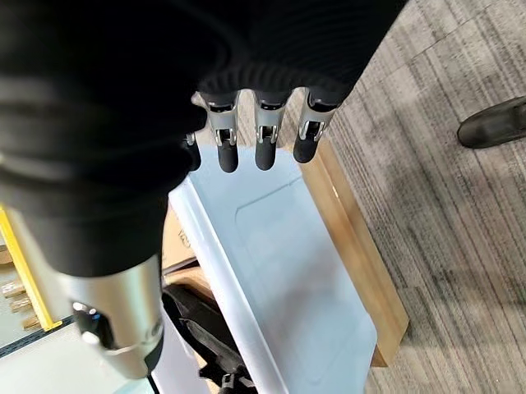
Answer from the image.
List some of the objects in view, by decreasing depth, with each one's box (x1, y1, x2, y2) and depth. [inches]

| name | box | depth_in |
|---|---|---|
| black shoe | [457, 96, 526, 149] | 16.0 |
| translucent plastic bin | [170, 146, 376, 394] | 13.4 |

